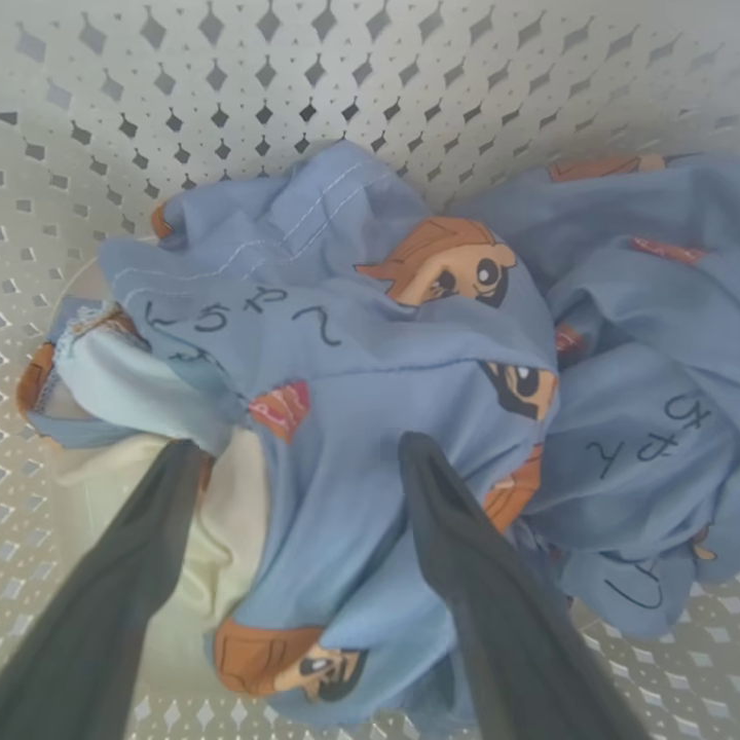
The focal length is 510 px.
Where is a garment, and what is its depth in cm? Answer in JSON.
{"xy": [691, 258], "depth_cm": 13.4}
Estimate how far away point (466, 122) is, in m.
0.159
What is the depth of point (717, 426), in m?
0.132
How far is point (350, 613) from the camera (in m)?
0.112
